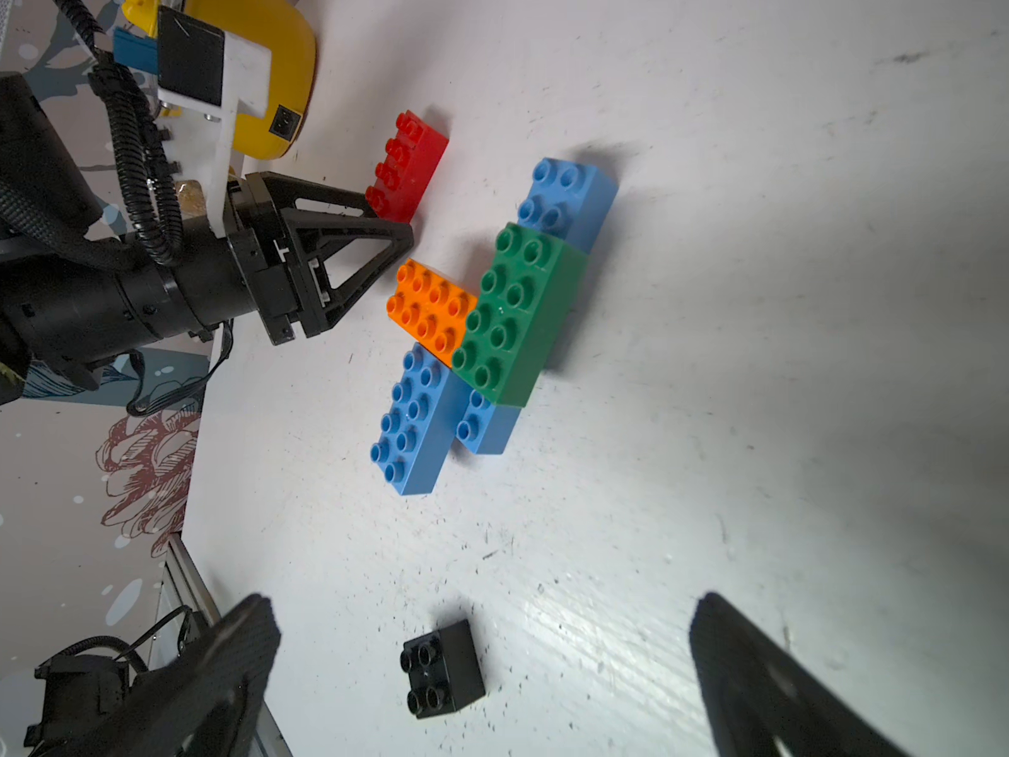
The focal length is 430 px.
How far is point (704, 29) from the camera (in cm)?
16.6
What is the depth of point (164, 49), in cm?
19.0
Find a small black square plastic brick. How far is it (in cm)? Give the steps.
Location: (437, 655)
Edge pixels: (409, 678), (477, 661)
Size in pixels = √((477 − 409)² + (678 − 661)²) = 70 px
True size ≈ 3.4 cm
Depth = focal length × true size ÷ size in pixels = 430 × 3.4 ÷ 70 = 20.9 cm
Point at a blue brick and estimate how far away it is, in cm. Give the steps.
Location: (429, 395)
Edge pixels: (396, 489), (442, 364)
Size in pixels = √((442 − 396)² + (489 − 364)²) = 133 px
True size ≈ 6.1 cm
Depth = focal length × true size ÷ size in pixels = 430 × 6.1 ÷ 133 = 19.7 cm
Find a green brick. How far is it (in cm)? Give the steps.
Location: (530, 282)
Edge pixels: (478, 303), (557, 333)
Size in pixels = √((557 − 478)² + (333 − 303)²) = 85 px
True size ≈ 3.5 cm
Depth = focal length × true size ÷ size in pixels = 430 × 3.5 ÷ 85 = 17.7 cm
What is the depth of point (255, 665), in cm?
8.8
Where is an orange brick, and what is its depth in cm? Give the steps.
Location: (429, 306)
Edge pixels: (413, 336), (448, 281)
Size in pixels = √((448 − 413)² + (336 − 281)²) = 65 px
True size ≈ 3.0 cm
Depth = focal length × true size ÷ size in pixels = 430 × 3.0 ÷ 65 = 19.8 cm
